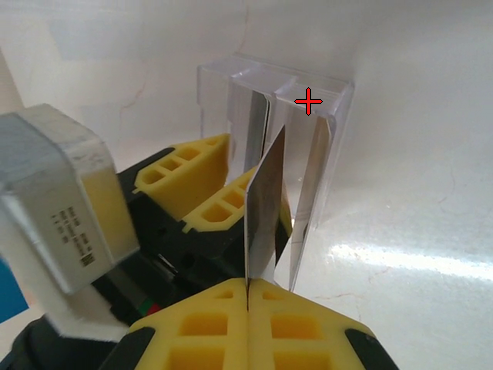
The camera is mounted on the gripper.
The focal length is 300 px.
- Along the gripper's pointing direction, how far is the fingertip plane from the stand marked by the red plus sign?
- about 108 mm
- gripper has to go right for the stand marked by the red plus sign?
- yes
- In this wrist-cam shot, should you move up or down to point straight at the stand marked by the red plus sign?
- up
